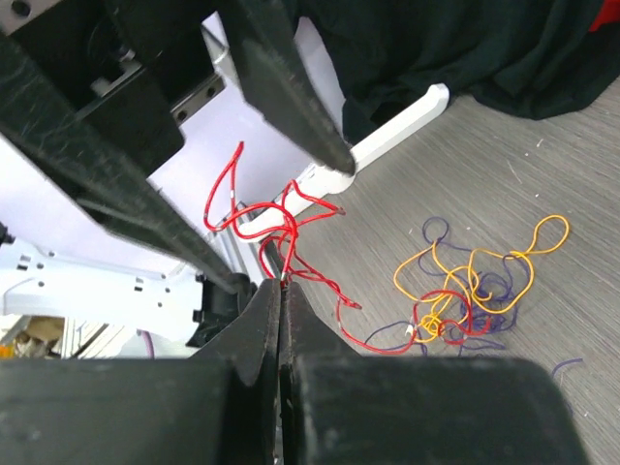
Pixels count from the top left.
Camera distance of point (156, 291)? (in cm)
41.8 cm
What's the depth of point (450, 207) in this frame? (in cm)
49.7 cm
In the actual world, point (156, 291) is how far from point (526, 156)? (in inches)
16.6 in
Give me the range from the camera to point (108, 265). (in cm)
41.4 cm
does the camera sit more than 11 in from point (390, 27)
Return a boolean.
true
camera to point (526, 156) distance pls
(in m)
0.470 m
